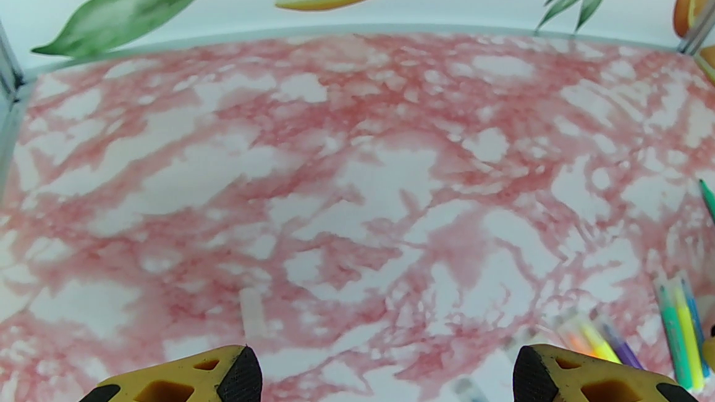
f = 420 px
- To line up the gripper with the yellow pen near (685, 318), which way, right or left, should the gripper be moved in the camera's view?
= right
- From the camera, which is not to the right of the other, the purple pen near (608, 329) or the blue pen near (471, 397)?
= the blue pen
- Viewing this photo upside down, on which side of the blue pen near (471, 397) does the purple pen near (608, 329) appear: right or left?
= left
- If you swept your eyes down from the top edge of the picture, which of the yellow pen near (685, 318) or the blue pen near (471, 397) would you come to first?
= the yellow pen
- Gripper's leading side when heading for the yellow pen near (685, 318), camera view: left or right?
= right
